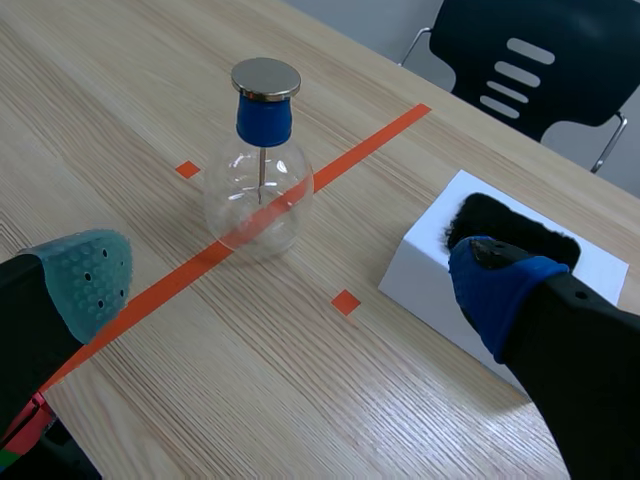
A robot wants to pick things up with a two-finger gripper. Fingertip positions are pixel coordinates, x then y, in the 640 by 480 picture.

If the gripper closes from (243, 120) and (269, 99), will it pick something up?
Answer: No

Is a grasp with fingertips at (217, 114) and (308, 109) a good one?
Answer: Yes

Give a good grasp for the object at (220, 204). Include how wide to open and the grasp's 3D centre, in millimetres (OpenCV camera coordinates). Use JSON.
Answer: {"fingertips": [[215, 129], [315, 108]], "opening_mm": 78, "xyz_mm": [-42, -86, 282]}

